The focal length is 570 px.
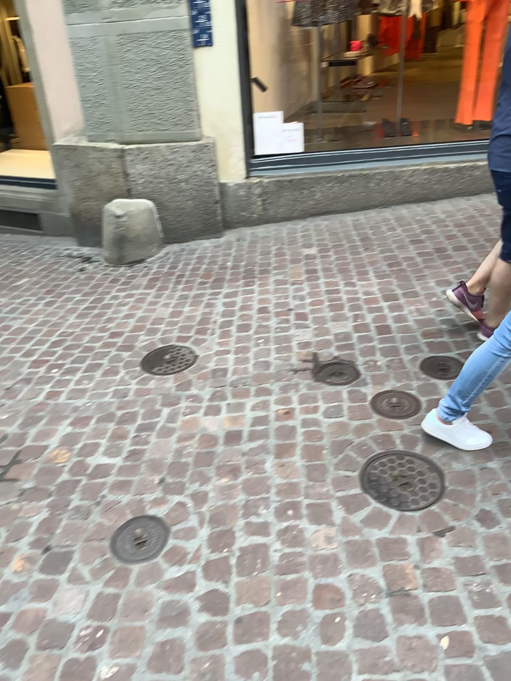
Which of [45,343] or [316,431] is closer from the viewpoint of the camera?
[316,431]

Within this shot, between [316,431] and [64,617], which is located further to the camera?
[316,431]

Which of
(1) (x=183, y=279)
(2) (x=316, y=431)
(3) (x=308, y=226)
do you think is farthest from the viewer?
(3) (x=308, y=226)

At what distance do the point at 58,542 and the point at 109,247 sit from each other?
2642mm

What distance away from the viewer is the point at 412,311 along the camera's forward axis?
3086 mm

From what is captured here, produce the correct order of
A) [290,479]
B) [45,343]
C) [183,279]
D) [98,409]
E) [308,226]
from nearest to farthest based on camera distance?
[290,479], [98,409], [45,343], [183,279], [308,226]

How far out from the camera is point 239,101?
4.15 m

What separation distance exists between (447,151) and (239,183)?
5.34ft

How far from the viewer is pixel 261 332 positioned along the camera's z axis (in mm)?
3076

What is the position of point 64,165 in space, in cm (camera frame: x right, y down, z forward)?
(-148, -130, 439)

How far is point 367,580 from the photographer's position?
1.69 metres

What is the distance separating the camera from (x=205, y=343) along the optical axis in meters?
3.06

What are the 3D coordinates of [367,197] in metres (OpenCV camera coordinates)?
(0.88, -1.07, 4.44)

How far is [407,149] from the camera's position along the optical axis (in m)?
4.45

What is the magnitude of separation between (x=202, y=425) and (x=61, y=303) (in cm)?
177

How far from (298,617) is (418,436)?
0.90 meters

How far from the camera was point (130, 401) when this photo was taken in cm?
269

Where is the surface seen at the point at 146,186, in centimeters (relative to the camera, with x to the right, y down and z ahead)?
(-81, -110, 423)

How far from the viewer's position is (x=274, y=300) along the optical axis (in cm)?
338

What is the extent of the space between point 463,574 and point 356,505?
40 cm

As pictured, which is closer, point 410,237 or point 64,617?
point 64,617

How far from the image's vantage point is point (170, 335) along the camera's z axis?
10.5ft

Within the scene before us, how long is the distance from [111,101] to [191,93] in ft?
1.86
